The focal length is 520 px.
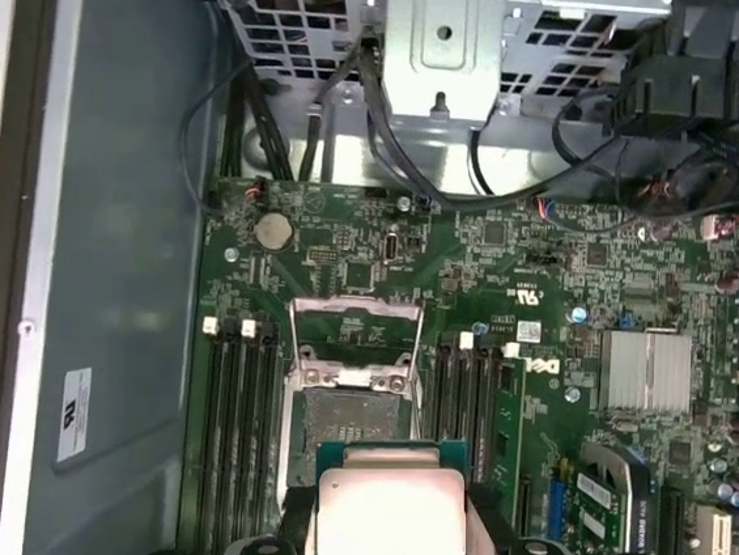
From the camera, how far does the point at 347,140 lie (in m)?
0.31

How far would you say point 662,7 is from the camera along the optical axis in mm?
223

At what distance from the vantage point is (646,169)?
0.973 feet

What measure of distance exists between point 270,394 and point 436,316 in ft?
0.33

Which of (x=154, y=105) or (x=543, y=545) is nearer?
(x=543, y=545)

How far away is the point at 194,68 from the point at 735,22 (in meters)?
0.25

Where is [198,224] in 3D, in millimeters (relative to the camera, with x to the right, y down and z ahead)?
(-94, -29, 285)

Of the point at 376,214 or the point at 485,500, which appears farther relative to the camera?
the point at 376,214

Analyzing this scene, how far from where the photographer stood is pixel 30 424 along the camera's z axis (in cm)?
13.6

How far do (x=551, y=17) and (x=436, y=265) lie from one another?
130 millimetres

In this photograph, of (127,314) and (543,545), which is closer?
(543,545)

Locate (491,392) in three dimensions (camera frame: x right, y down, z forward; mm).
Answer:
(66, 62, 280)

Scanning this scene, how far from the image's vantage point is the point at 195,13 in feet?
0.87

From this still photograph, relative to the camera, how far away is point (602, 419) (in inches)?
11.16

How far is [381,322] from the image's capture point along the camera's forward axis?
288mm

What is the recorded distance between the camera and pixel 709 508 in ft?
0.91

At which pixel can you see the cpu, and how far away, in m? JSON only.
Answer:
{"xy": [390, 534], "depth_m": 0.142}

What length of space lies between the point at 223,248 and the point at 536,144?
19.3 centimetres
